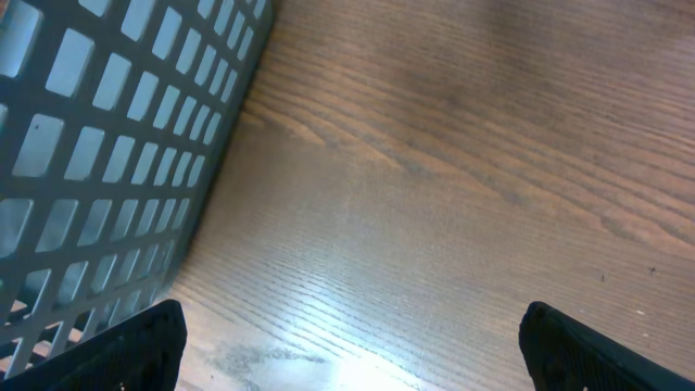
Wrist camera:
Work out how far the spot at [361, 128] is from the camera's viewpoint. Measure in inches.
13 in.
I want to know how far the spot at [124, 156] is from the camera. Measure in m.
0.19 m.
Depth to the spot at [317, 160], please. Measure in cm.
32 cm.
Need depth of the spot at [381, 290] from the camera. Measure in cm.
31 cm.
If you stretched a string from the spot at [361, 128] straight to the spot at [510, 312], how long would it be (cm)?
20 cm.
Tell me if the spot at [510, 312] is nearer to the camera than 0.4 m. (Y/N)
Y.
